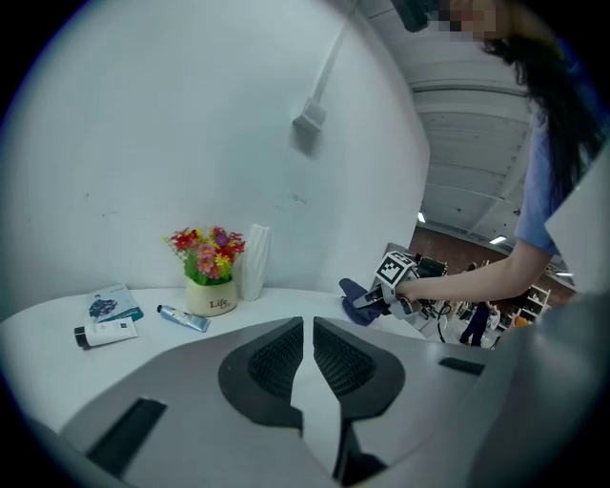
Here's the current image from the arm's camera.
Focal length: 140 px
How far off is the cloth at (357,311) from whoever took this picture (cm)?
39.5 cm
what is distance of point (407,335) to the camera
Use cm.
38.7 cm
Depth reading at point (396,328) (cm)?
42.0 cm
Let me know the depth of point (284,224). Use cm.
45.9 cm
Which is closer to where the photo was taken from, point (366,331) or point (286,282)?
point (366,331)
From where this photo was taken, how far away is point (244,272) (cm)?
34.3 cm
